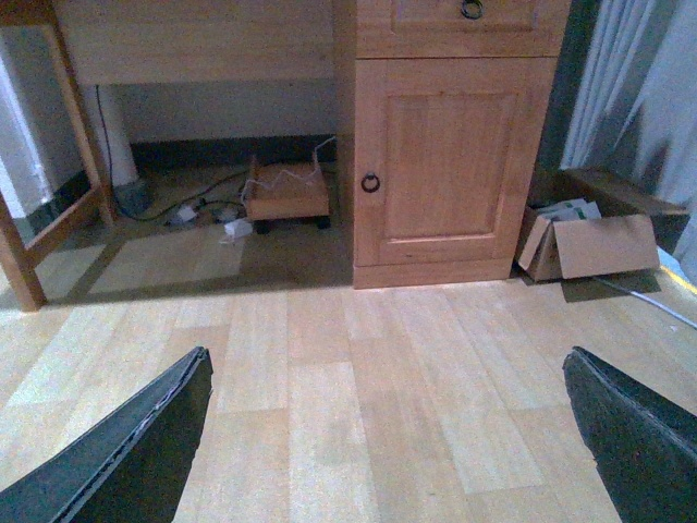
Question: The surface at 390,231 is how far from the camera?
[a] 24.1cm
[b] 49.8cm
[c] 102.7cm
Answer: [c]

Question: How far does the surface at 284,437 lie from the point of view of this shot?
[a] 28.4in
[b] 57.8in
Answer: [a]

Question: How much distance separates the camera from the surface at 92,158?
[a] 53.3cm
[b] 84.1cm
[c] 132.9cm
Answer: [c]

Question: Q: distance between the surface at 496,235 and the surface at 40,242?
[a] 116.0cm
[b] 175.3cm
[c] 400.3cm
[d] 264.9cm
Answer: [a]

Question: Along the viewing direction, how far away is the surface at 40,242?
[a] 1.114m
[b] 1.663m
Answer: [a]

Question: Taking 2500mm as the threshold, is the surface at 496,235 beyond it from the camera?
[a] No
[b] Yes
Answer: [a]

